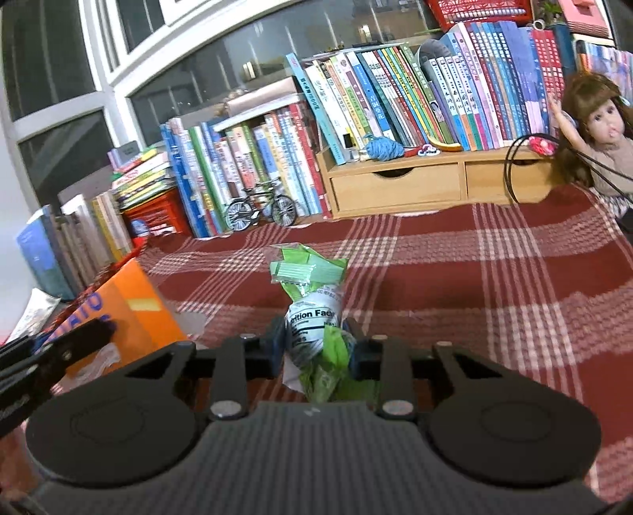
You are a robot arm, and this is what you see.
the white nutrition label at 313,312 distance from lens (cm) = 13
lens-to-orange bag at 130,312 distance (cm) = 17
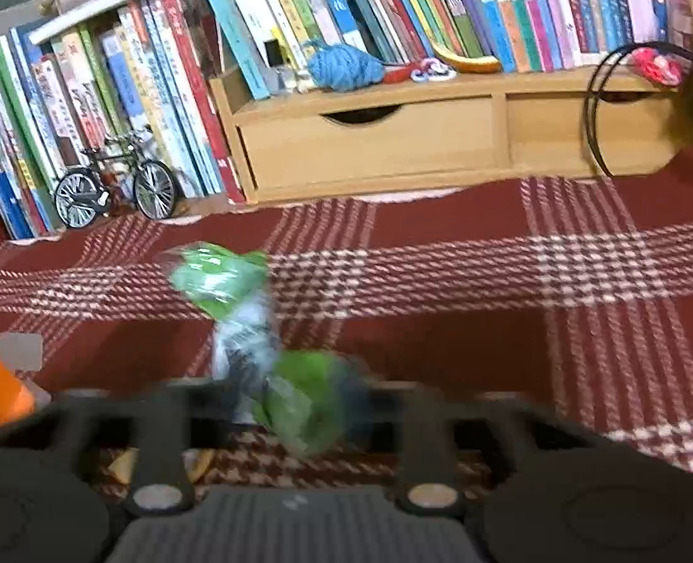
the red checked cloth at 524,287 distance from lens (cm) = 27
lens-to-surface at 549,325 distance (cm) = 25
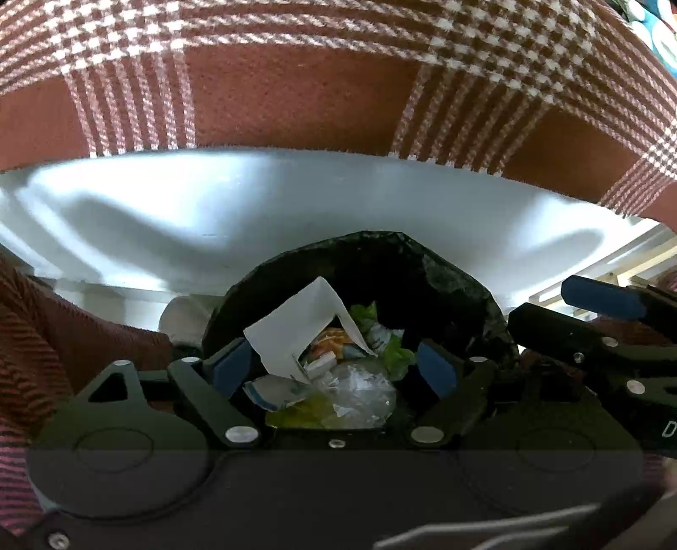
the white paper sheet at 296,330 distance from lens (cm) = 36
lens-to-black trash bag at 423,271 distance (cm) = 30
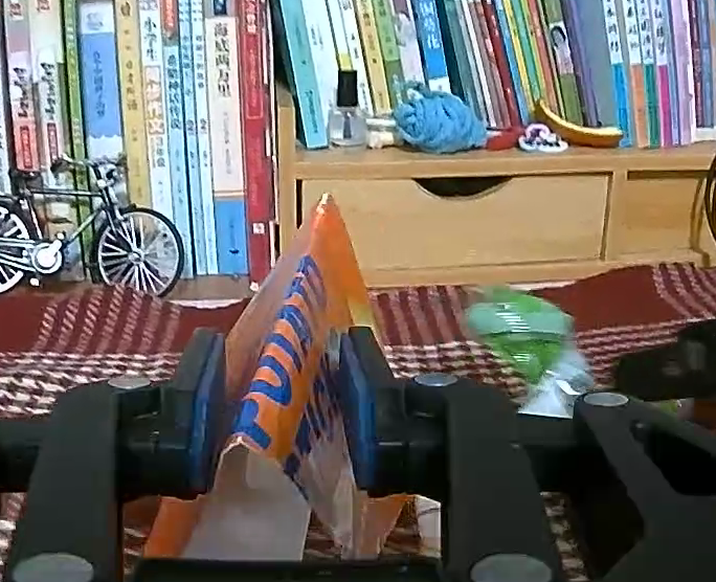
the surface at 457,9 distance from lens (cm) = 57
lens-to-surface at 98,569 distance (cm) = 6
